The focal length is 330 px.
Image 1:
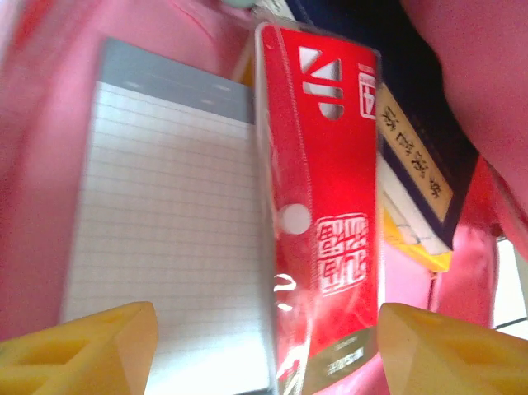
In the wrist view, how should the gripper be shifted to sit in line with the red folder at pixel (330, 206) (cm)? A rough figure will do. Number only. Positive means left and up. [-3, 0]
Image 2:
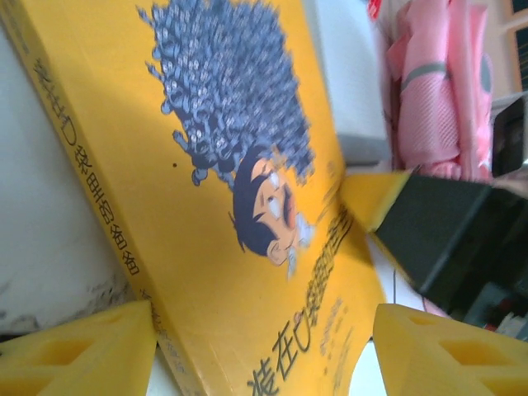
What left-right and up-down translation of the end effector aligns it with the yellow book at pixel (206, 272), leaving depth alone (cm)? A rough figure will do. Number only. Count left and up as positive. [2, 1]
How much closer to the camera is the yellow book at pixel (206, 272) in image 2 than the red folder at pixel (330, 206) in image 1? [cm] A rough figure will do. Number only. 5
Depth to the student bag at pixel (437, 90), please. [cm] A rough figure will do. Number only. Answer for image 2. 29
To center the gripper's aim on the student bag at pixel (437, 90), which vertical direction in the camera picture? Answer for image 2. up
